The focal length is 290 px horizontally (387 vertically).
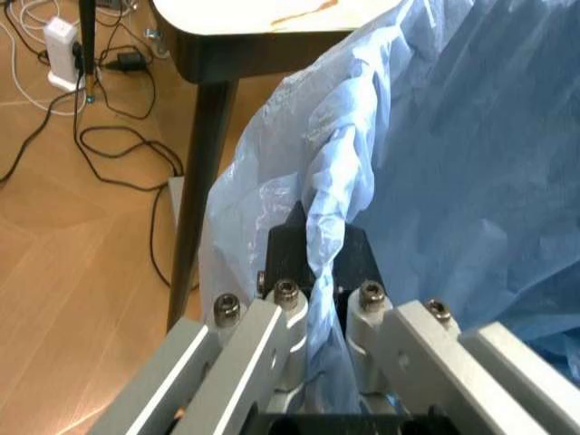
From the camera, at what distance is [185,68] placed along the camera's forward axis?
9.61 inches

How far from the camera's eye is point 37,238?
0.796 m

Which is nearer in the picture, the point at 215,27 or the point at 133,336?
the point at 215,27

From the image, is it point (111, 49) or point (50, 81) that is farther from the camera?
point (111, 49)

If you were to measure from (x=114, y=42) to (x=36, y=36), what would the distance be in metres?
0.244

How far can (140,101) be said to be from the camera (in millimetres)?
1109

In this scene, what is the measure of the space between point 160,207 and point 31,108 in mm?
472

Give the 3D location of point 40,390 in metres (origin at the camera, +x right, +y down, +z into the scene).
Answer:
(-0.574, 0.295, 0.675)

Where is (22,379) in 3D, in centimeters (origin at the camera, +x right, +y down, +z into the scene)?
(-61.2, 27.4, 67.1)

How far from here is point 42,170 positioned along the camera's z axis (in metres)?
0.872

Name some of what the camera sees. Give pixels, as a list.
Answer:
- bag (331, 208)

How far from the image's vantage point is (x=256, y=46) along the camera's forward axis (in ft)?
0.824

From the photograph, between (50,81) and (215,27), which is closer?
(215,27)

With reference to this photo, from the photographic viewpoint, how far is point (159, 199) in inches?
38.47

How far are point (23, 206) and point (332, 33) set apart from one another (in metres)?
0.955

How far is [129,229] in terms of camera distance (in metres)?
0.898

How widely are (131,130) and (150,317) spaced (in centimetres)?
52.4

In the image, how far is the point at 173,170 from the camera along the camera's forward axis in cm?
104.0
